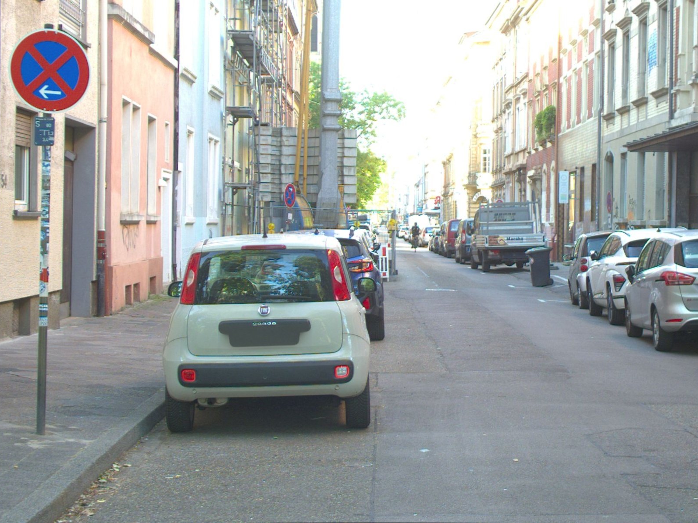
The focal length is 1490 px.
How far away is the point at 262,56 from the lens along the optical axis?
44969 mm

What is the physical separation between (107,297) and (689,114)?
1885cm

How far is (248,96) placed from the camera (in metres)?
45.7

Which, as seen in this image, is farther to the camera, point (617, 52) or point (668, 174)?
point (617, 52)

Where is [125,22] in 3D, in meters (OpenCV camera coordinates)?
(-3.53, -3.76, 23.67)

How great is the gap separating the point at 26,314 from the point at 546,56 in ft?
189

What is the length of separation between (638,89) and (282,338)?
1446 inches

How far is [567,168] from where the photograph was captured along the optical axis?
2536 inches

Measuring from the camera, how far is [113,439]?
10653 millimetres

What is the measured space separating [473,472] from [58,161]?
37.2 feet

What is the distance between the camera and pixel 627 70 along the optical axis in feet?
161

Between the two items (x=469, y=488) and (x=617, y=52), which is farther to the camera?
(x=617, y=52)

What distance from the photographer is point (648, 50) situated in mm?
44329

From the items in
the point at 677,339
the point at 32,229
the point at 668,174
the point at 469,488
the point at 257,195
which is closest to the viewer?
the point at 469,488

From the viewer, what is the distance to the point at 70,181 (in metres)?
20.5

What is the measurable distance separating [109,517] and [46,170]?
11269 mm

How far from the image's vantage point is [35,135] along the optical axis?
18791mm

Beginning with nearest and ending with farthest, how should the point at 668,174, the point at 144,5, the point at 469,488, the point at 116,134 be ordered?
the point at 469,488 → the point at 116,134 → the point at 144,5 → the point at 668,174

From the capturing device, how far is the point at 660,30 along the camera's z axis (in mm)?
41893

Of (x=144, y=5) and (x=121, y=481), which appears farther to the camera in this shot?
(x=144, y=5)

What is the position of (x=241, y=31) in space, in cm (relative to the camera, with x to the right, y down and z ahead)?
(-310, -660, 4321)

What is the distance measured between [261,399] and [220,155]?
26.2m

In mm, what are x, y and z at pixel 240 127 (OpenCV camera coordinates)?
(-2889, -3526, 39664)
